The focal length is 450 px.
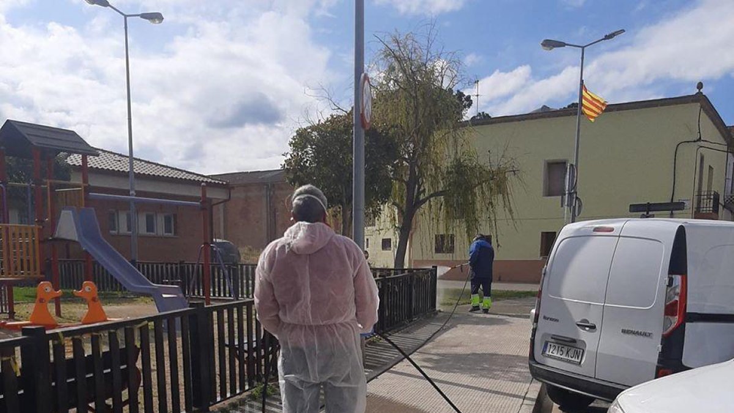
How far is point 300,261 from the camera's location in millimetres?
2510

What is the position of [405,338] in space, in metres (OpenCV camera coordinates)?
(0.62, 2.09, 7.15)

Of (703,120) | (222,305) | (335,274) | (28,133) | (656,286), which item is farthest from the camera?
(703,120)

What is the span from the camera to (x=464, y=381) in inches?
200

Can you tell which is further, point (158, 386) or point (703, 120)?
point (703, 120)

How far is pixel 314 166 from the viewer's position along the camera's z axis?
795cm

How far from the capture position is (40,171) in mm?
8883

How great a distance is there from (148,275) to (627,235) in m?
12.9

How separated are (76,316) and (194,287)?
10.0 ft

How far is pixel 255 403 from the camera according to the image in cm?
435

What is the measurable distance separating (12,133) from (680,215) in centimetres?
2266

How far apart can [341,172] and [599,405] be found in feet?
16.4

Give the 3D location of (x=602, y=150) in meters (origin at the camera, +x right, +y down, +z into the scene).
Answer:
(9.94, -2.35, 18.97)

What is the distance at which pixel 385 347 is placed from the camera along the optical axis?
6.52 meters

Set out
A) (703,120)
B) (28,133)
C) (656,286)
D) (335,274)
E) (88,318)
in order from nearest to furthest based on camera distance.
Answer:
(335,274)
(656,286)
(88,318)
(28,133)
(703,120)

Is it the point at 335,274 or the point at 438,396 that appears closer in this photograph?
the point at 335,274

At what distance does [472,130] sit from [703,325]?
8.07 m

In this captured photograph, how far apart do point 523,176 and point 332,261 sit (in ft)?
63.2

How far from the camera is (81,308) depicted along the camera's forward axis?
10508 mm

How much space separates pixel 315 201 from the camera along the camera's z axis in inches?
107

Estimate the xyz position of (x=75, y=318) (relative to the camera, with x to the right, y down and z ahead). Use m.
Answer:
(-5.95, 2.29, 9.19)

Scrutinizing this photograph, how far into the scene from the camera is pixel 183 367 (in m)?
4.01

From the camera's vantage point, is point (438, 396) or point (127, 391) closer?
point (127, 391)
